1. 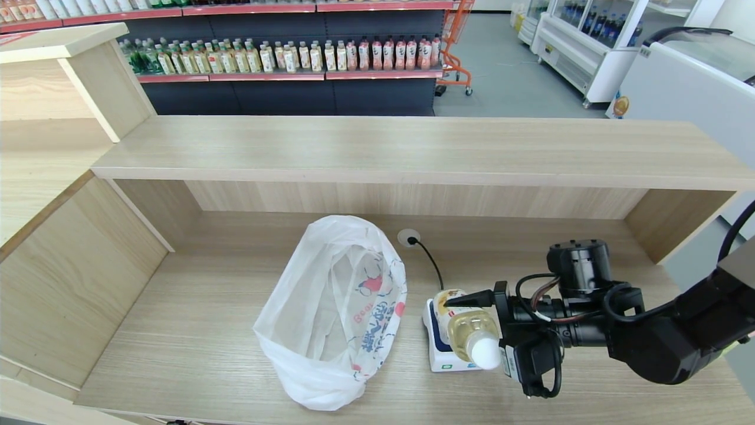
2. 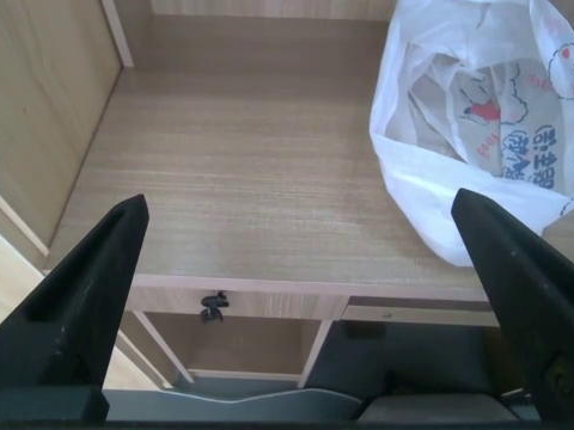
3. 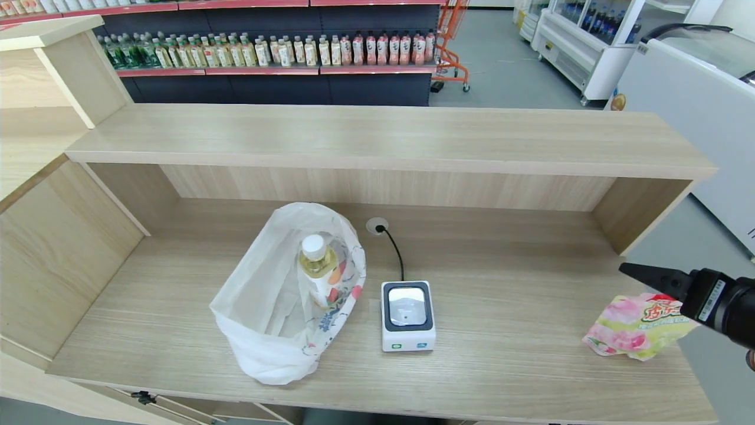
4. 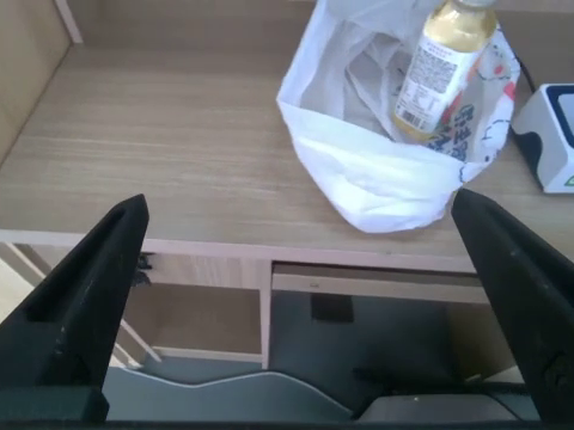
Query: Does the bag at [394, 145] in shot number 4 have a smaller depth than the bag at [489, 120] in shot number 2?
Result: Yes.
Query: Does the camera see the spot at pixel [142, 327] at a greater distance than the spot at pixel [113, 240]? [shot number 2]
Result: Yes.
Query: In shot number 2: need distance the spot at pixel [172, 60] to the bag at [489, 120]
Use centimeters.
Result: 44.5 centimeters.
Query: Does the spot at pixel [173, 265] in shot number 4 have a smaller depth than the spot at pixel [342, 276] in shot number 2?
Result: No.
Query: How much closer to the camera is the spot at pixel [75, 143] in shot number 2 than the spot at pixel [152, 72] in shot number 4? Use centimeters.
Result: 10.4 centimeters.
